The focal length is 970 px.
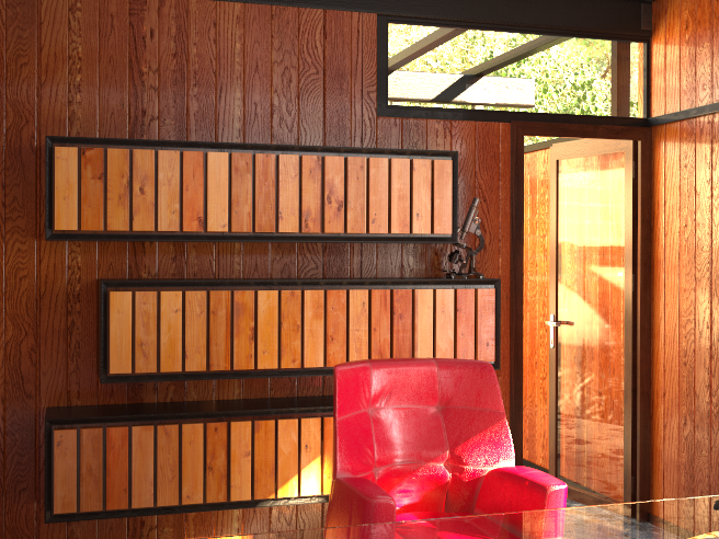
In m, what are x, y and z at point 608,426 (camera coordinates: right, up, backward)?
(1.26, -0.80, -4.93)

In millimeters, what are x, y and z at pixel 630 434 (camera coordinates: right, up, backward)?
(1333, -810, -4772)

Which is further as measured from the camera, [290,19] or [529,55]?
[529,55]

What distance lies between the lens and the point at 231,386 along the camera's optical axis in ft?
13.6

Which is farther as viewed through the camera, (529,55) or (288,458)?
(529,55)

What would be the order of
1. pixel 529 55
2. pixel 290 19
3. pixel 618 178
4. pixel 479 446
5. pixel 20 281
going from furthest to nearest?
pixel 618 178, pixel 529 55, pixel 290 19, pixel 20 281, pixel 479 446

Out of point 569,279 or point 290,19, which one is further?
point 569,279

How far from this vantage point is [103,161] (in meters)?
3.69

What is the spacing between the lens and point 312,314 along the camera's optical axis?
3.91 metres

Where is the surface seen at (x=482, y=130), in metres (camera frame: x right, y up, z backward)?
(0.57, 0.64, -4.45)

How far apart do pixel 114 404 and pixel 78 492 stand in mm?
417

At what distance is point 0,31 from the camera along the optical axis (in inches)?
152

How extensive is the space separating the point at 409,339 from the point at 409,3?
1.51 meters

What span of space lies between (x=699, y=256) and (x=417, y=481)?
190 centimetres

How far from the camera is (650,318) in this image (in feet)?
15.4

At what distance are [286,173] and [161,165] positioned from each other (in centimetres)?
49

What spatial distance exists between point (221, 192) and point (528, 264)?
8.86 ft

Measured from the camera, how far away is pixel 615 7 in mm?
4627

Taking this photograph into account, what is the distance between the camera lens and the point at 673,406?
4.54 meters

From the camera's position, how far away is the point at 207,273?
410cm

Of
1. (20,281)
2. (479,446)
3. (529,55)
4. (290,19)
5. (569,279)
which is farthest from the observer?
(569,279)

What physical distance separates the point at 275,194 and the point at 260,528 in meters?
1.44

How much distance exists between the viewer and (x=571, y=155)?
5.16m
